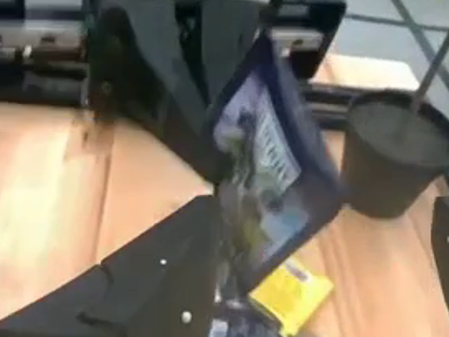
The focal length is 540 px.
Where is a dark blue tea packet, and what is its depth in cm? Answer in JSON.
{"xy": [279, 190], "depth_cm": 15.7}
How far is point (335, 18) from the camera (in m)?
0.283
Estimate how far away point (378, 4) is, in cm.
312.4
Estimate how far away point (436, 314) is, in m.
0.491
